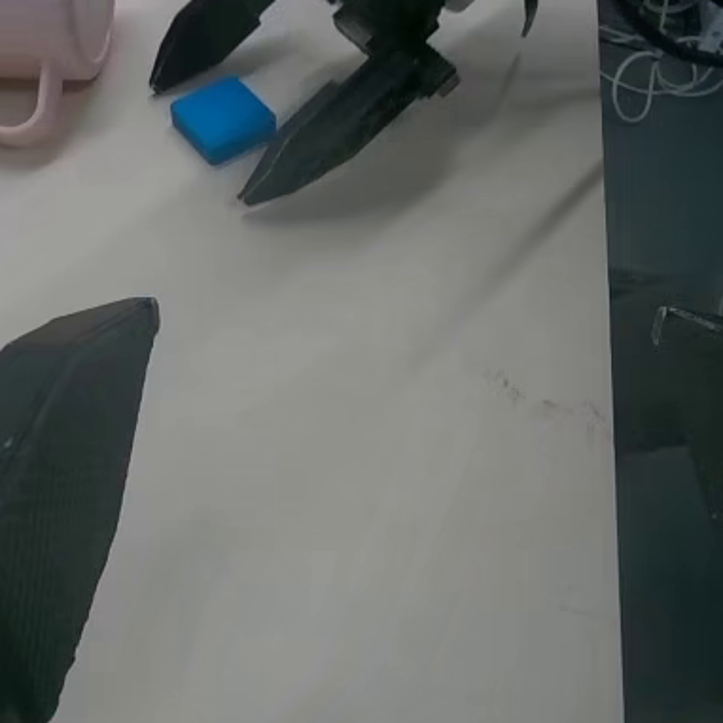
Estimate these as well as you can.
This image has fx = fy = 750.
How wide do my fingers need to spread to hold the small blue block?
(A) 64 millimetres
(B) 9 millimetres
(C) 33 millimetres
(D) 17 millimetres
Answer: (C) 33 millimetres
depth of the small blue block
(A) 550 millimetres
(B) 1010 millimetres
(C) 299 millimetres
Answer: (C) 299 millimetres
